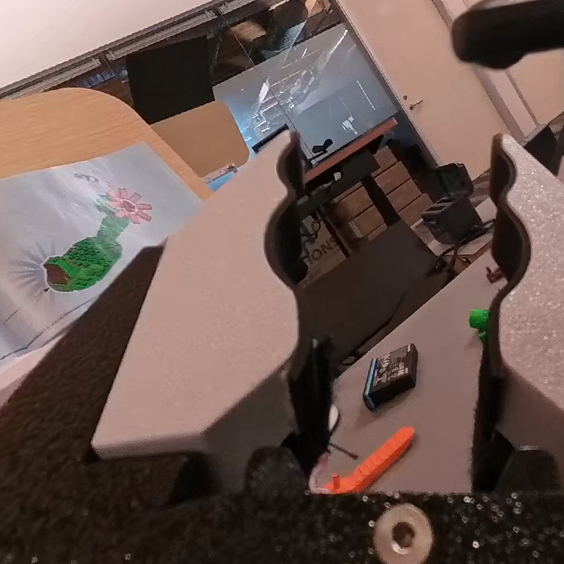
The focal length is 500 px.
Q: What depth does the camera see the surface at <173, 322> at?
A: 8.6 cm.
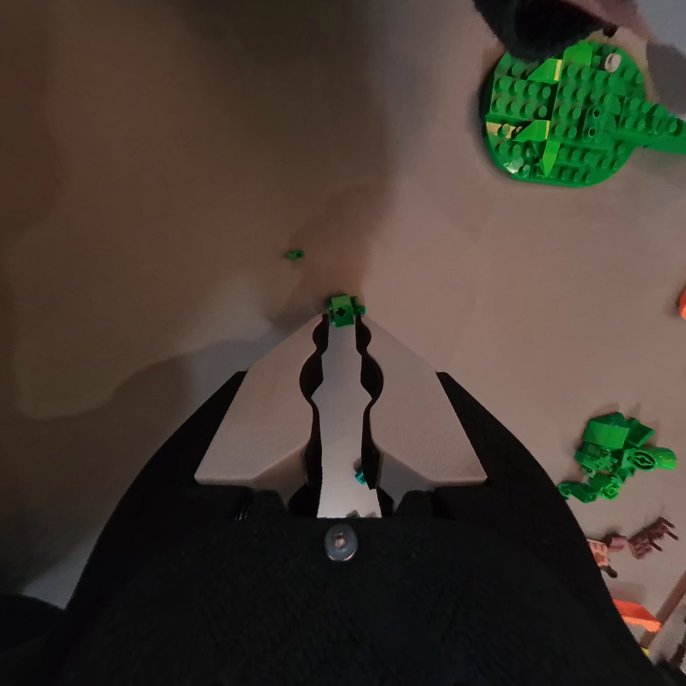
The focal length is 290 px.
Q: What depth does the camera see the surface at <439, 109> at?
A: 14.1 cm.
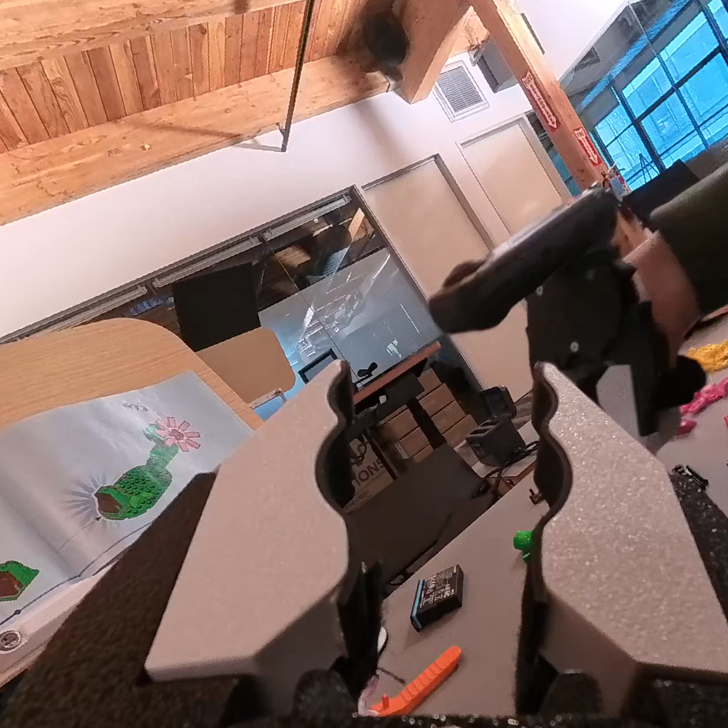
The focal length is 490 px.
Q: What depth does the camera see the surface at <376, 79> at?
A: 480.1 cm.
